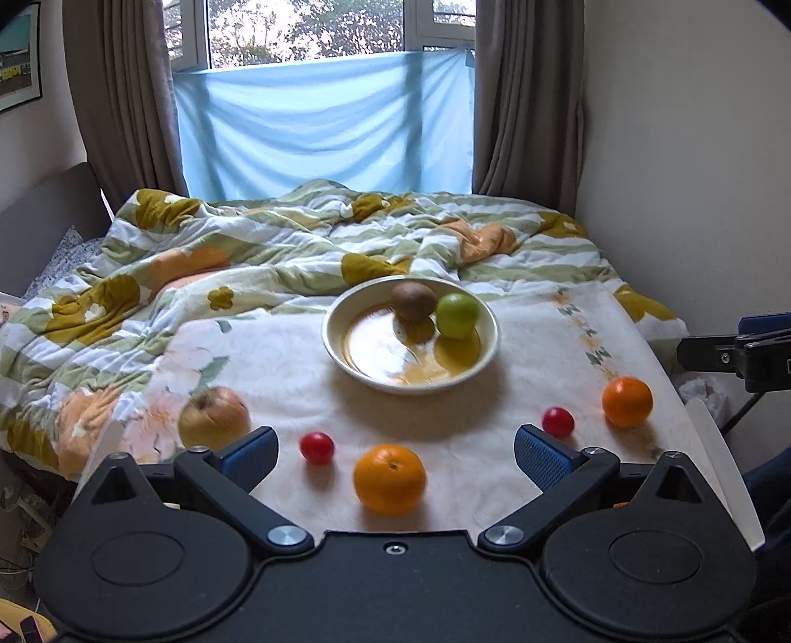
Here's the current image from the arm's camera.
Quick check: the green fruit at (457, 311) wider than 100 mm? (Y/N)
N
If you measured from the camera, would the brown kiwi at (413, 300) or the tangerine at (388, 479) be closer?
the tangerine
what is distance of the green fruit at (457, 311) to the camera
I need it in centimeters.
about 39.8 cm
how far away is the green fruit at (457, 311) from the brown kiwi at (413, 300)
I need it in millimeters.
about 58 mm
